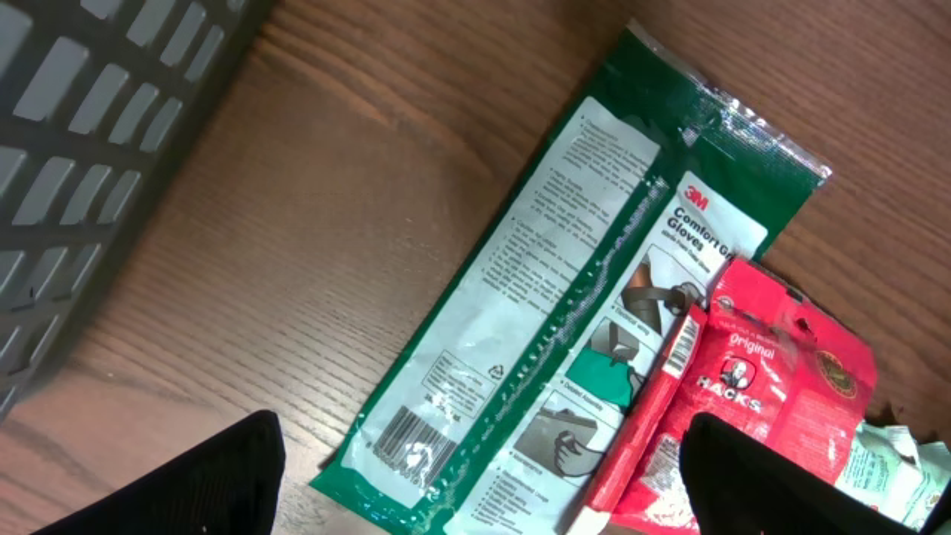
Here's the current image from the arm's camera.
**Question:** Work out the vector from the gripper's fingertips to the red snack packet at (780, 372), giving x, y, z in cm along the camera axes x right, y down, z forward.
**Answer:** (15.7, 2.0, 15.2)

